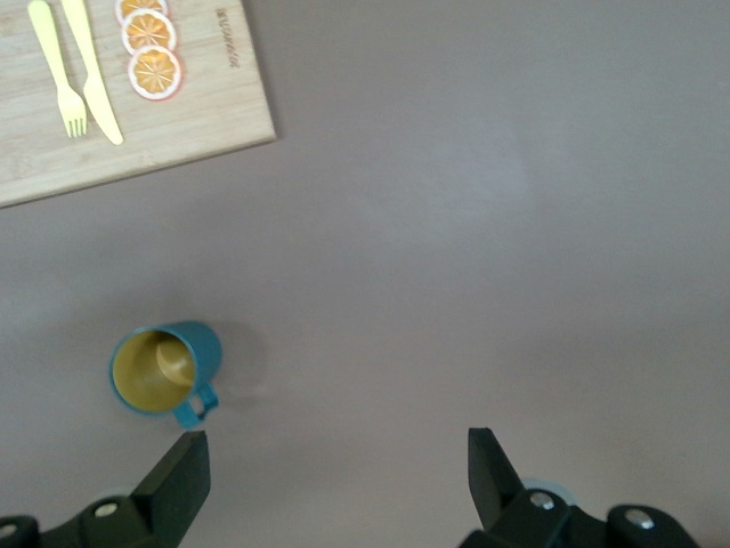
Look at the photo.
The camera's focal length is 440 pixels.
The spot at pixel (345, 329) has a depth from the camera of 507 millimeters.
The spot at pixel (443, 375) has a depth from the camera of 512 millimeters.
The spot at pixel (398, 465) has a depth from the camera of 508 millimeters.
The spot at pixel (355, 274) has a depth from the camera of 508 millimeters.
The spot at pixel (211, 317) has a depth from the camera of 501 millimeters.
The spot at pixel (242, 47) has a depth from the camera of 487 millimeters.
